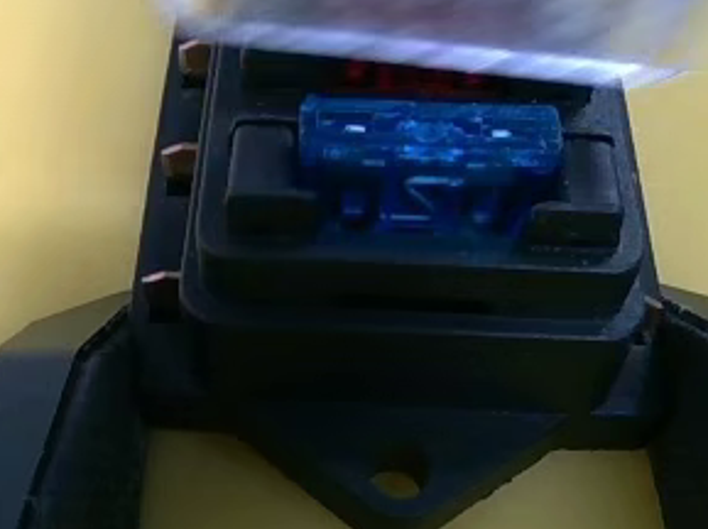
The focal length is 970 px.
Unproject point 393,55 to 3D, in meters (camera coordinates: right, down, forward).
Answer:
(0.003, -0.018, 0.084)

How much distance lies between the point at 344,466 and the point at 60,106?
61mm

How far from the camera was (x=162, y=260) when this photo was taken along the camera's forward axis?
0.091 meters

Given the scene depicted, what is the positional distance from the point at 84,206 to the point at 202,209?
0.036 m

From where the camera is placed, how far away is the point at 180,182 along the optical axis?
9.4 cm

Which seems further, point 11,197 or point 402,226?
point 11,197

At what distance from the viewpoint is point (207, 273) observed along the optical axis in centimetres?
8.0

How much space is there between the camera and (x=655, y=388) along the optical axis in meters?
0.091

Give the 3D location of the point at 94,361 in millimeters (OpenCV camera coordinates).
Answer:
(-20, 8, 77)

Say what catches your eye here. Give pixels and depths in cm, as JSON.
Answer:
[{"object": "blue fuse", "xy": [432, 138], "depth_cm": 7.7}]

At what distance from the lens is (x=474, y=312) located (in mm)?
82

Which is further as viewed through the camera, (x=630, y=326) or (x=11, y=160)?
(x=11, y=160)

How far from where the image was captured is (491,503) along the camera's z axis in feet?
0.317

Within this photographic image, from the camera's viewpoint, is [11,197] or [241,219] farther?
[11,197]

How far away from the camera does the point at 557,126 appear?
0.079m

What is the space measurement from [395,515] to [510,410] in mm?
14

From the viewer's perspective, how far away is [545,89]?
0.087m

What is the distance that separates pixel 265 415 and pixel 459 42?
0.037 metres
